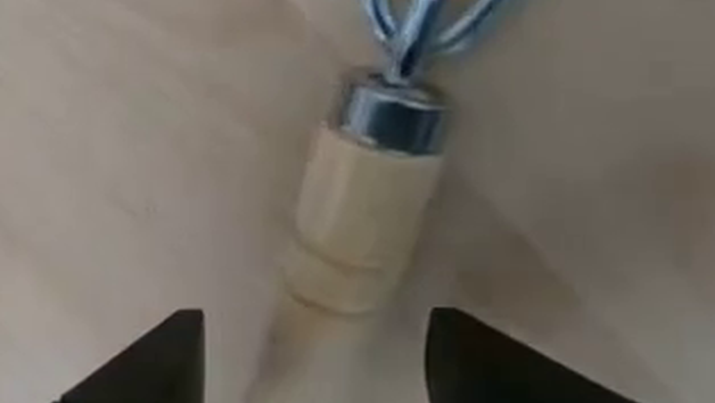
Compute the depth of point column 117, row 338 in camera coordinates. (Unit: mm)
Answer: 146 millimeters
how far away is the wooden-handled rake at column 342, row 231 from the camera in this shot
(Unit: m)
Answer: 0.100 meters
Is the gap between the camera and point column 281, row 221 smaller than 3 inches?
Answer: no
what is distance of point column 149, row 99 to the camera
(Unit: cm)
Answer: 12.1 centimeters
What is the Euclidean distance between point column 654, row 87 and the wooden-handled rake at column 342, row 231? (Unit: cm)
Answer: 4.3 centimeters
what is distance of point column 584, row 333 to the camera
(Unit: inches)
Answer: 4.6 inches
